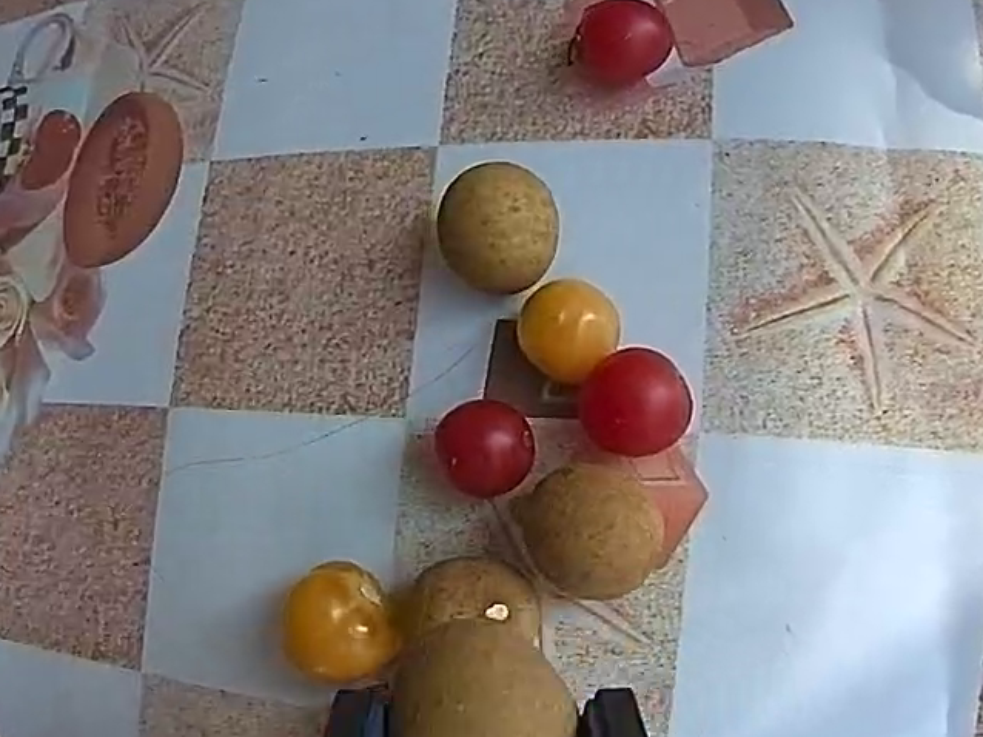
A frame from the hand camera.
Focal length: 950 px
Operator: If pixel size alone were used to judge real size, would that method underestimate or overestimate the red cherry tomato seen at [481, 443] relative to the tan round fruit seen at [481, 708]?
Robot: underestimate
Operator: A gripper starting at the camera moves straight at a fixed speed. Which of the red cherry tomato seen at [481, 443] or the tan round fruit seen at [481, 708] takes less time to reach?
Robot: the tan round fruit
